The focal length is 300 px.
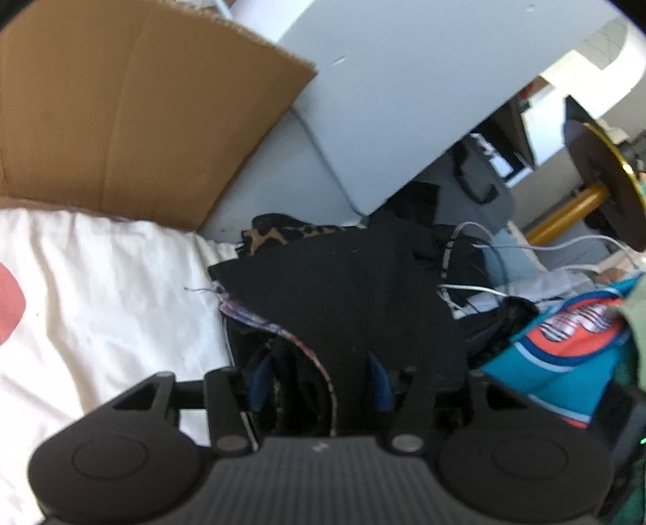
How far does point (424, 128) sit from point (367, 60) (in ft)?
0.329

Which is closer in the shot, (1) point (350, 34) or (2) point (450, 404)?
(2) point (450, 404)

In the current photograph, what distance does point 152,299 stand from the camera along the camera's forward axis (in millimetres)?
208

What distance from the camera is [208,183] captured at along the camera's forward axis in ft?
0.822

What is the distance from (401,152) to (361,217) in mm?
104

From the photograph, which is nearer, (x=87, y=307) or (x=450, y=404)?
(x=450, y=404)

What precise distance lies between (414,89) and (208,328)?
0.288 meters

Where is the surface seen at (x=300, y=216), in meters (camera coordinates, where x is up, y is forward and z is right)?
(0.078, 0.343, -0.026)

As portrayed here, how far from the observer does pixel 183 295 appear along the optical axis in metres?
0.227

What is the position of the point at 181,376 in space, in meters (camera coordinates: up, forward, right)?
(-0.071, 0.198, -0.106)

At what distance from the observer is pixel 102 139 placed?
17.8 centimetres

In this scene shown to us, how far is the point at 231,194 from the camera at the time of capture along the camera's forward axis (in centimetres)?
29.8

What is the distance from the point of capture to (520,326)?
0.305 meters

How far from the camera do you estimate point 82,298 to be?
0.565ft

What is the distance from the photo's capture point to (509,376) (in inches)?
10.73

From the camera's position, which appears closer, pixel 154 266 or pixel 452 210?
pixel 154 266

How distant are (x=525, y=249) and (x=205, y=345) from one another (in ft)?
2.508
